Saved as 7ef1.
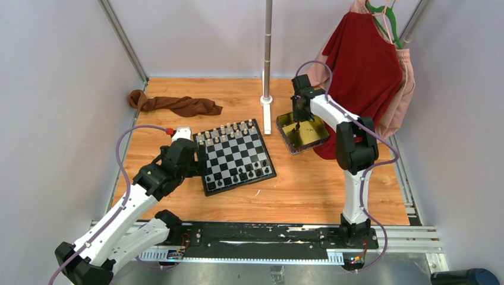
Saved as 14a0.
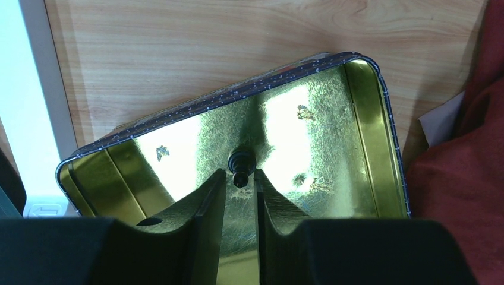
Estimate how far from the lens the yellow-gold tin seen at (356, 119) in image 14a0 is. The yellow-gold tin seen at (356, 119) in image 14a0 sits about 17.0 centimetres away.
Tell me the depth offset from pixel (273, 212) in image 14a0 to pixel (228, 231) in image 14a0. By about 12.1 centimetres.
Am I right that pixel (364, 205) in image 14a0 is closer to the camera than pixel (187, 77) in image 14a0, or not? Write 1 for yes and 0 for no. 0
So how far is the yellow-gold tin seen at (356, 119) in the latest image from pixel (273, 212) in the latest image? Around 11.4 centimetres, point to point.
